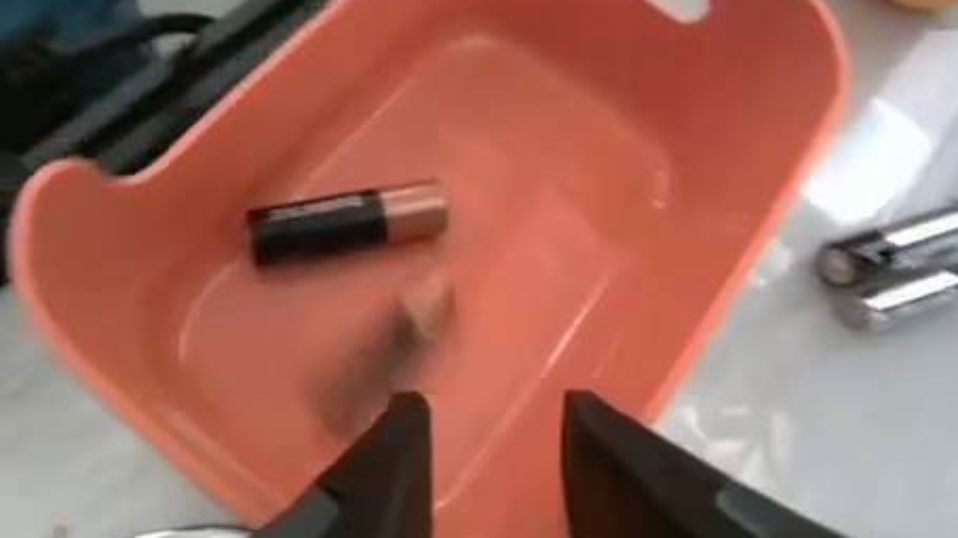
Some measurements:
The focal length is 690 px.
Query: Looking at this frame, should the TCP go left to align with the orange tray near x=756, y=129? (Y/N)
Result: N
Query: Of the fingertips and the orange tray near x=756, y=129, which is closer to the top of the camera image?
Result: the orange tray near x=756, y=129
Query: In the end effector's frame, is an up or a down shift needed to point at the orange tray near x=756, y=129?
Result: up
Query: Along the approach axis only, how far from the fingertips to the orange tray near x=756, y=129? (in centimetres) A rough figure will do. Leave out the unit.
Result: 8
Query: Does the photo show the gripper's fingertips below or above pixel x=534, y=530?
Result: above
